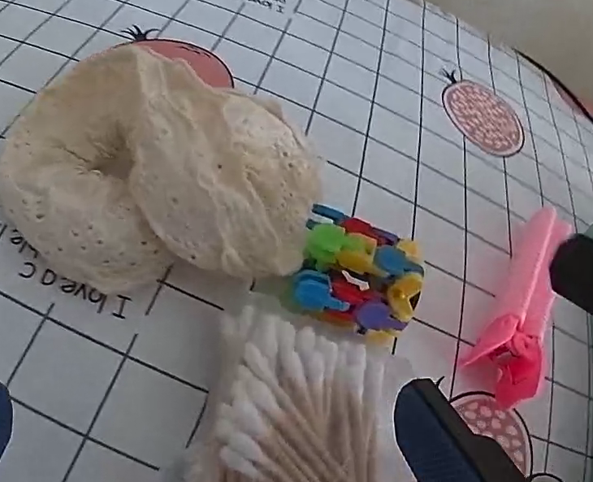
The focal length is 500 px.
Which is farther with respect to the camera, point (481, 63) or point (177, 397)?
point (481, 63)

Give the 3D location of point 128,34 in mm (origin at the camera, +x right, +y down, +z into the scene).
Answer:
(-82, -107, 230)

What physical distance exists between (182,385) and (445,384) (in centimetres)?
10.1

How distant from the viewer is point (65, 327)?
0.477ft

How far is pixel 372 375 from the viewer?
0.463 feet

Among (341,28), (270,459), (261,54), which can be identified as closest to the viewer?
(270,459)

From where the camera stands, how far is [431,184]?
0.24 m

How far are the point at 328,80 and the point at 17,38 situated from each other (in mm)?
164

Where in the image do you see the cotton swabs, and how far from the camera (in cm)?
(296, 456), 12.4 cm

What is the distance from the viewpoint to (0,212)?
6.18 inches

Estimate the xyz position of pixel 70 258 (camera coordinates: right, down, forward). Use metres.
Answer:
(-0.070, 0.006, 0.144)

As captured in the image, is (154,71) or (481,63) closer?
(154,71)

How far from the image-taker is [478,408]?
0.18 m

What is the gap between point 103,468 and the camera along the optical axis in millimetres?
128

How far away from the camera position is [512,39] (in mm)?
432

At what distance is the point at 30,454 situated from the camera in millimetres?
121

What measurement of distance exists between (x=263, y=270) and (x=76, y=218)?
0.06 metres

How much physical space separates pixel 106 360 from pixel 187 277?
0.04 metres
